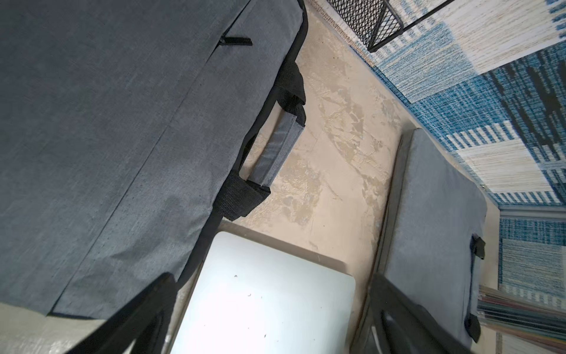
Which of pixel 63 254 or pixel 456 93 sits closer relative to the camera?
pixel 63 254

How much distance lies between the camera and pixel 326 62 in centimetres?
32.0

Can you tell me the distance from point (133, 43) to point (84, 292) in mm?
182

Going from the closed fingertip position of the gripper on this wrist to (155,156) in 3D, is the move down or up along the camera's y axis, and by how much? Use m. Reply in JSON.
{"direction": "up", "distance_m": 0.063}

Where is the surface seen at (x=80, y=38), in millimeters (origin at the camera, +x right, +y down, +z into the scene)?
(-147, -95, 148)

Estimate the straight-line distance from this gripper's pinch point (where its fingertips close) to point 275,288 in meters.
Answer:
0.150

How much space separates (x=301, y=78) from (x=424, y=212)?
291mm

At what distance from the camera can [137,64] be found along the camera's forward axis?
0.163 meters

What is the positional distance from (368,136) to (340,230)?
16.3cm

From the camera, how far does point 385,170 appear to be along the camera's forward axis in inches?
14.01

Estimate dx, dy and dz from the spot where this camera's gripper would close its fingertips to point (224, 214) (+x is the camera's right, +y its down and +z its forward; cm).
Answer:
(-5.0, -1.2, 9.6)

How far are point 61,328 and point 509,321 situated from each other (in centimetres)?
73.8

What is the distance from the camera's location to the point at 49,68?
0.139 m

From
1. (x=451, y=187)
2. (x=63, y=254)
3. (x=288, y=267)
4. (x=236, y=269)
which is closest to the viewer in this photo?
(x=63, y=254)

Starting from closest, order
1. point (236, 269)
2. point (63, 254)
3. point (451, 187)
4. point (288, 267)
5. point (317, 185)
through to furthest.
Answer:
point (63, 254)
point (236, 269)
point (288, 267)
point (317, 185)
point (451, 187)

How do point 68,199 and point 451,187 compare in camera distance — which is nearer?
point 68,199

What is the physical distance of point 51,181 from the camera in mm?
136

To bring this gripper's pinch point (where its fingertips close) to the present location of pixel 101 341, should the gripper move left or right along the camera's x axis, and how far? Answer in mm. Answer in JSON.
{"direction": "left", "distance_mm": 47}

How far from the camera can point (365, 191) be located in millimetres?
327

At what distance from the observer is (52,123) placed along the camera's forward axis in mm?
138

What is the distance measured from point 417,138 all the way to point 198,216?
38.6cm

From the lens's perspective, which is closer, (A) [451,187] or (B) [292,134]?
(B) [292,134]

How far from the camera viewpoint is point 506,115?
391 mm

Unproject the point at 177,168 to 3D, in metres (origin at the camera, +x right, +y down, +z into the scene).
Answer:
(-0.086, -0.004, 0.174)

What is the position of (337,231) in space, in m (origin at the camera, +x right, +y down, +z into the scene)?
(0.091, 0.080, 0.291)

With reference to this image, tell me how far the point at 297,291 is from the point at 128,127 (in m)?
0.236

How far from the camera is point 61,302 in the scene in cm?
13.3
